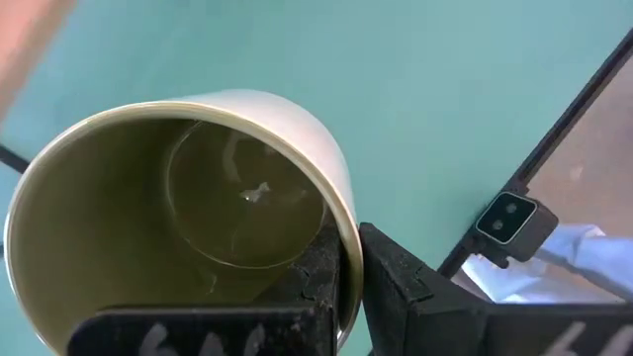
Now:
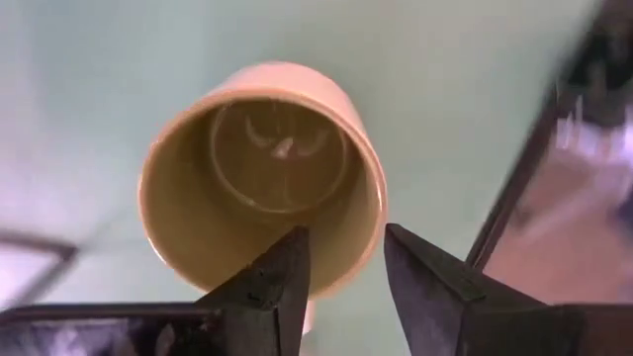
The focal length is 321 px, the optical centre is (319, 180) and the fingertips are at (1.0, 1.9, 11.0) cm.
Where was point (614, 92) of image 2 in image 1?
[503, 244]
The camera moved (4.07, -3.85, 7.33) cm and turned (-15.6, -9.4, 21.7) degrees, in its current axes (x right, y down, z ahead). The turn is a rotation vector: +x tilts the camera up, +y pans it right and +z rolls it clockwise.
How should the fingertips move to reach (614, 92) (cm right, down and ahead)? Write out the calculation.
In image 1: (503, 244)
Lens distortion: small
With the camera's turn undone = (503, 244) rotated by (15.6, 9.4, -21.7) degrees = (578, 67)
Parallax in x = 578 - 614 = -36 px
Pixels from centre = 578 - 319 = 259 px
Depth = (focal length · move right - pixels from centre · move ahead) / parallax = (321 · 4.07 - 259 · 7.33) / (-36) = (1306.47 - 1898.47) / (-36) = -592 / (-36) = 16.4 cm
Right of the camera ≈ 15.3 cm
Down from the camera ≈ -4.6 cm
Offset = (right, down, depth) - fingertips = (15.3, -4.6, 16.4) - (1.0, 1.9, 11.0) = (14.3, -6.5, 5.4) cm
Between the fingers? no
